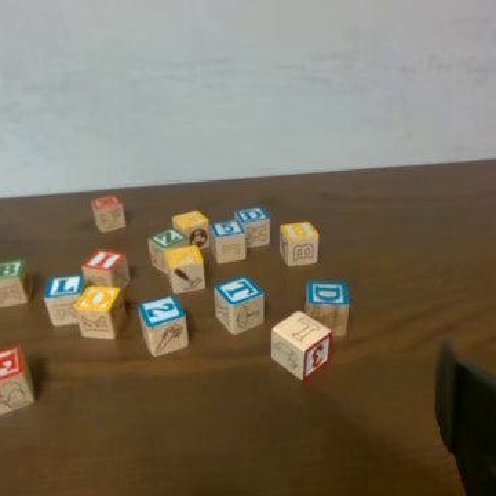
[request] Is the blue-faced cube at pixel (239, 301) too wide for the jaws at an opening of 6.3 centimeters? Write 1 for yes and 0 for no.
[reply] 0
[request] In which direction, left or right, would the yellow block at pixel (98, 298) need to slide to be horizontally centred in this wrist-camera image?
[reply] right
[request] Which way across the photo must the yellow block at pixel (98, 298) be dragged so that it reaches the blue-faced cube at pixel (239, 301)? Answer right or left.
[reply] right
